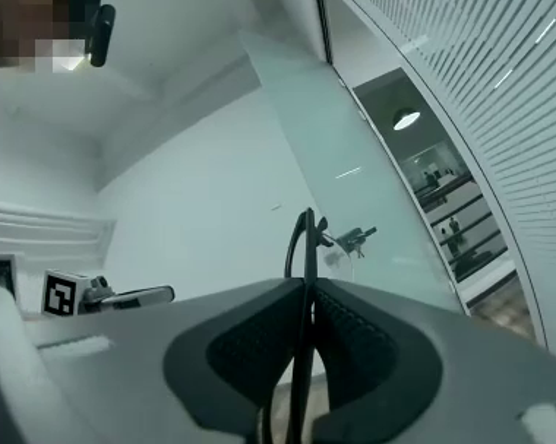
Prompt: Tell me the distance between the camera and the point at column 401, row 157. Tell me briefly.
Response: Roughly 9.2 ft.

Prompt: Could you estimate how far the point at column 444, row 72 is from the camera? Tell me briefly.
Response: Around 1.4 ft.

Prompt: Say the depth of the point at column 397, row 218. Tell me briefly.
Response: 3.9 ft from the camera.

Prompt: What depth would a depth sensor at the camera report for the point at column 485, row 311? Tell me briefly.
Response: About 4.0 ft from the camera.

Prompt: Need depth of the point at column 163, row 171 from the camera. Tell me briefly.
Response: That's 7.0 ft.

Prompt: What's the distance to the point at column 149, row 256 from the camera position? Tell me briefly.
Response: About 7.0 ft from the camera.

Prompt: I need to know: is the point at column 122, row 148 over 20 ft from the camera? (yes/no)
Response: No

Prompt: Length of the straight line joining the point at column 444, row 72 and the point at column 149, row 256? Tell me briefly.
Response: Approximately 8.4 ft.

